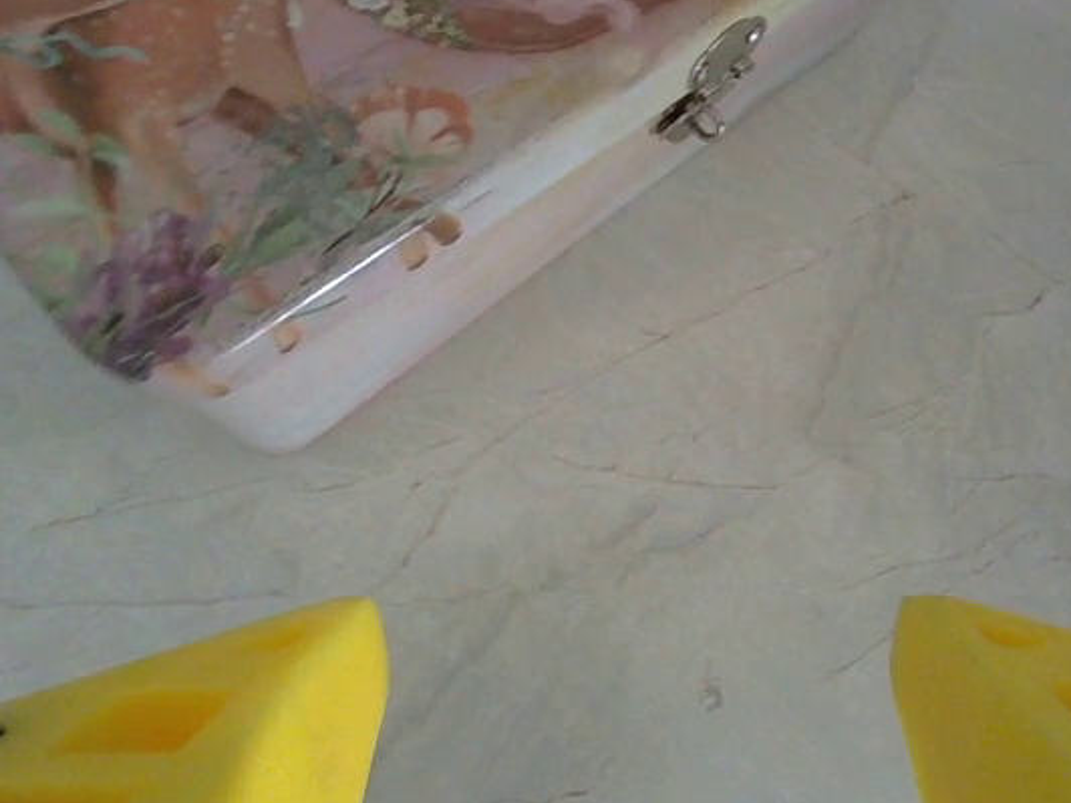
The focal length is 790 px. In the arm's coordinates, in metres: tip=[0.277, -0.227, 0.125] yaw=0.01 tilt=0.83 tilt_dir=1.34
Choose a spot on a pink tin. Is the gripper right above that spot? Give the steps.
Pink tin: at (304, 119)
Spot straight below the gripper: (526, 631)
Gap right in the image ≈ -0.049 m
Gap up in the image ≈ 0.077 m
Image right, in the arm's axes = (cos(yaw), sin(yaw)) = (cos(0.01), sin(0.01)) = (1.000, 0.010)
Image up, in the arm's axes = (-sin(yaw), cos(yaw)) = (-0.010, 1.000)
Move = gap right × image right + gap up × image up = -0.049 × (1.000, 0.010) + 0.077 × (-0.010, 1.000) = (-0.050, 0.077) m
Target = tip + move = (0.277, -0.227) + (-0.050, 0.077) = (0.227, -0.150) m
Distance to move = √((-0.050)² + 0.077²) = 0.092 m
Lined up (within 0.02 m)? 0.092 ≥ 0.02, so no
